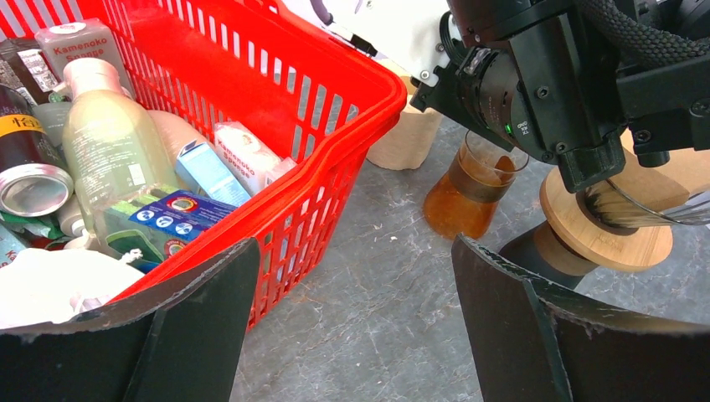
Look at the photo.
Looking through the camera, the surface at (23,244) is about 299 mm away.
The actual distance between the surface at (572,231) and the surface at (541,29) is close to 220 mm.
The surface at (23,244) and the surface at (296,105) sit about 256 mm from each other.
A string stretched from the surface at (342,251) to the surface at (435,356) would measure 152 mm.
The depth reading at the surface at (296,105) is 297 mm.
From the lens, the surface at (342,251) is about 428 mm away.
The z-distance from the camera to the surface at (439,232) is 462 mm.
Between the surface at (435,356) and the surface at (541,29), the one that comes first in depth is the surface at (541,29).
